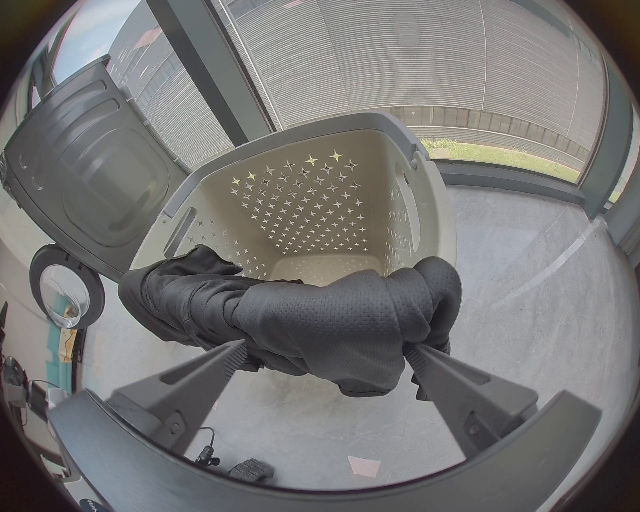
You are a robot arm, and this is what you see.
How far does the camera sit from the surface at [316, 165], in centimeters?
Depth: 27.2 centimeters.

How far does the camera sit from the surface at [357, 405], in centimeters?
Depth: 30.3 centimeters.

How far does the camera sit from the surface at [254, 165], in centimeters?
Depth: 28.4 centimeters.

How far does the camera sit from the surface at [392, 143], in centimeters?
Depth: 17.2 centimeters.

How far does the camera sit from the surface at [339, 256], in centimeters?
Depth: 49.5 centimeters.

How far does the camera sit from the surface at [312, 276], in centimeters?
Depth: 50.1 centimeters.

